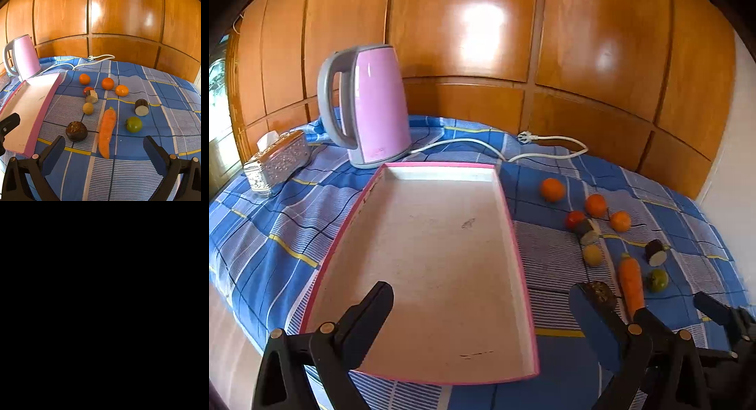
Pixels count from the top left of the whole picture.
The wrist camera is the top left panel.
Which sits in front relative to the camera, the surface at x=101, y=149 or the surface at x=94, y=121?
Checking the surface at x=101, y=149 against the surface at x=94, y=121, the one with less depth is the surface at x=101, y=149.
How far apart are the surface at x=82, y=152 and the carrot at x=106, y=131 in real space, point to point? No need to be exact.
Measured point to point, the surface at x=82, y=152 and the carrot at x=106, y=131 are 57 millimeters apart.
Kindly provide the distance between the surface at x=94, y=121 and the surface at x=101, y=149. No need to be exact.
The actual distance between the surface at x=94, y=121 and the surface at x=101, y=149 is close to 71 millimeters.
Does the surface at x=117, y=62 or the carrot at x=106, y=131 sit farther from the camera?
From the camera's viewpoint, the farther of the surface at x=117, y=62 and the carrot at x=106, y=131 is the surface at x=117, y=62.
